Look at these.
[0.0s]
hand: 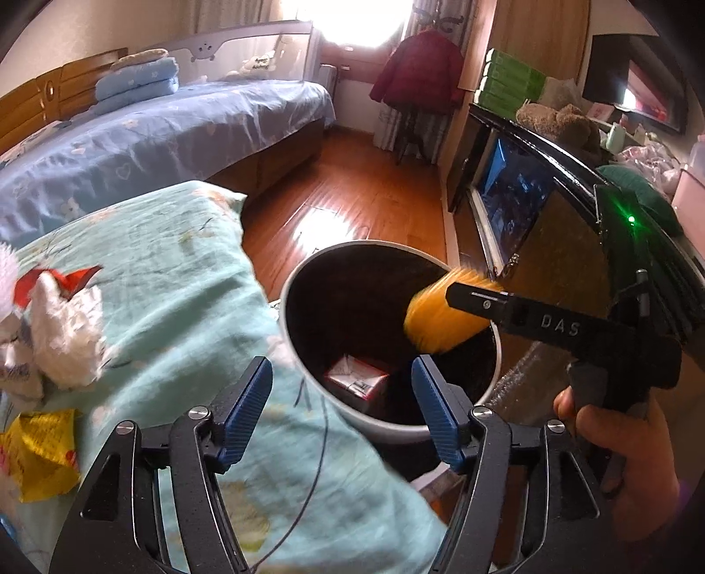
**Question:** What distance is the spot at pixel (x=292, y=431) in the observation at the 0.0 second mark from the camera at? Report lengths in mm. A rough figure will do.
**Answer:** 126

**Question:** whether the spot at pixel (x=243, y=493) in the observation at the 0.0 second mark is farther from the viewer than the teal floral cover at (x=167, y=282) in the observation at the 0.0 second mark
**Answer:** no

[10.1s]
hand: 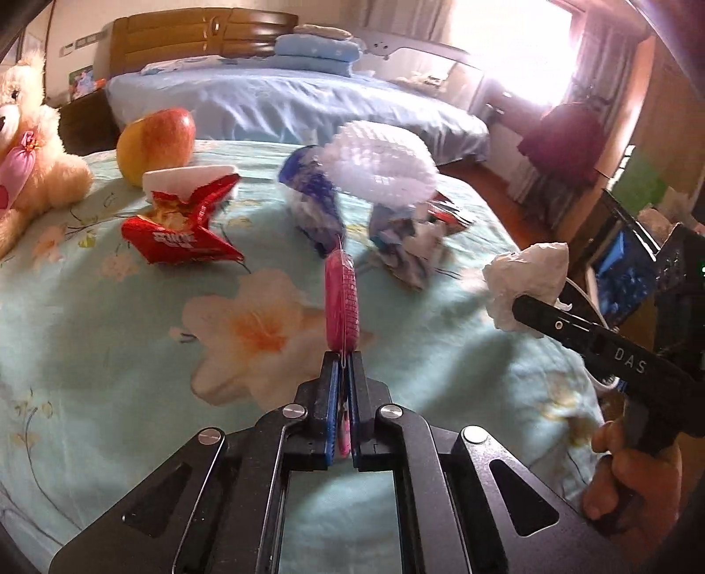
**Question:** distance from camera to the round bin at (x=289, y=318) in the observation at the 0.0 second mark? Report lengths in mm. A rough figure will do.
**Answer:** 211

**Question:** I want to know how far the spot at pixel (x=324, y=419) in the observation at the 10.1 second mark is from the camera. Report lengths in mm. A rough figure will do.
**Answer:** 74

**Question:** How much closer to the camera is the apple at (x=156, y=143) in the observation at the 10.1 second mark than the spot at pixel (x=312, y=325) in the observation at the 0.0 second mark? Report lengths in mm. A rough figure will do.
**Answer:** 98

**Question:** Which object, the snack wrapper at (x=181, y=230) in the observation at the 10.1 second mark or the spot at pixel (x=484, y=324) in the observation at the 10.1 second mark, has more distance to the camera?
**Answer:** spot at pixel (x=484, y=324) in the observation at the 10.1 second mark

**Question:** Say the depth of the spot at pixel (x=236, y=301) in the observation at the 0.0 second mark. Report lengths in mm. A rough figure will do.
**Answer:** 182

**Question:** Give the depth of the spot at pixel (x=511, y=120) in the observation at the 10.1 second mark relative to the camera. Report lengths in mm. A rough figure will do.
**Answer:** 1742

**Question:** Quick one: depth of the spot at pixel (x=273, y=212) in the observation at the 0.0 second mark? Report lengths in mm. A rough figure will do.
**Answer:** 1131

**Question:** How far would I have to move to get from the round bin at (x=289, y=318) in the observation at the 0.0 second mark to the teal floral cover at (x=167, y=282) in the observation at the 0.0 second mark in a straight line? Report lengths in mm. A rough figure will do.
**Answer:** 103

